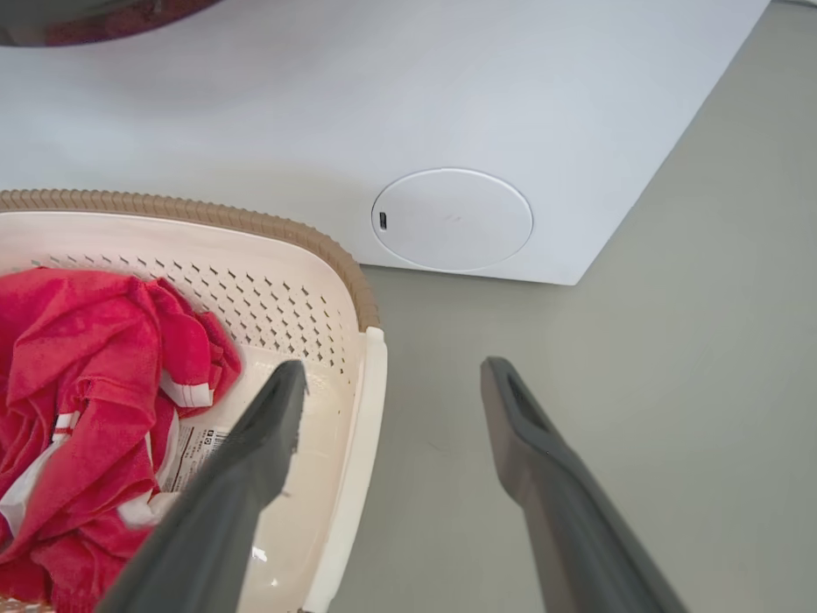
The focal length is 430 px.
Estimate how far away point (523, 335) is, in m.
0.346
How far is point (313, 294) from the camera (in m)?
0.253
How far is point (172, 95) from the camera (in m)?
0.217
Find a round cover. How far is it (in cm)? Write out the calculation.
Position in the image: (451, 219)
Edges: (372, 220), (533, 220)
Size in the image = 533 - 372 = 161 px
True size ≈ 10.4 cm
Depth = focal length · true size / size in the image = 430 · 10.4 / 161 = 27.8 cm
